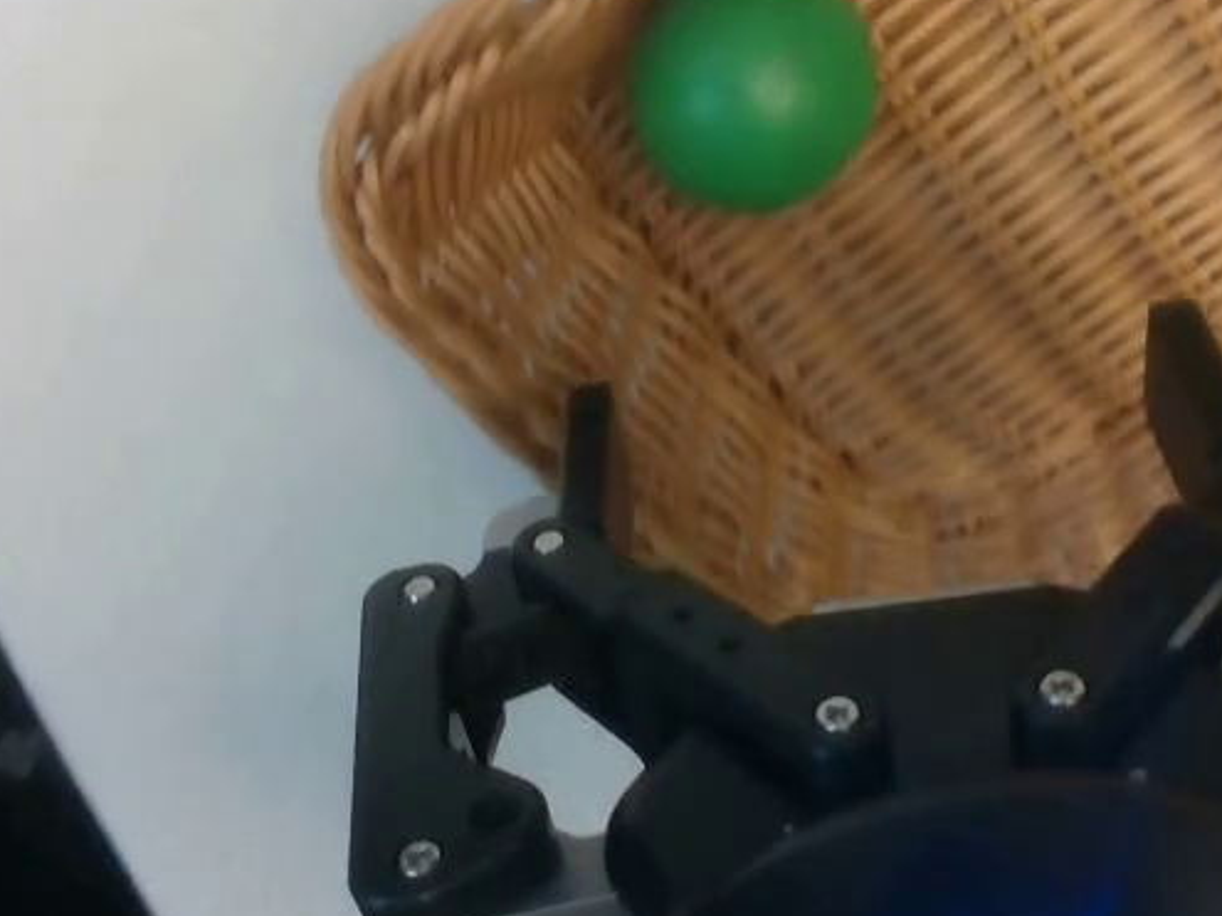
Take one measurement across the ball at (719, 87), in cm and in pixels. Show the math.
Physical size ≈ 4.3 cm
Edge pixels: (630, 87), (877, 87)
Size in pixels = 877 − 630 = 247 px
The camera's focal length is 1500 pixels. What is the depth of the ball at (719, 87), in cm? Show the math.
Depth = focal length × physical size ÷ size in pixels = 1500 × 4.3 ÷ 247 = 26.1 cm
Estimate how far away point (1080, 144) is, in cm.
28.9
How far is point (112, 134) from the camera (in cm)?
32.9
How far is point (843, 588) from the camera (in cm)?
33.5
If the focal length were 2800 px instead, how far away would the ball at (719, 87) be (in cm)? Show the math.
Depth = focal length × physical size ÷ size in pixels = 2800 × 4.3 ÷ 247 = 48.7 cm
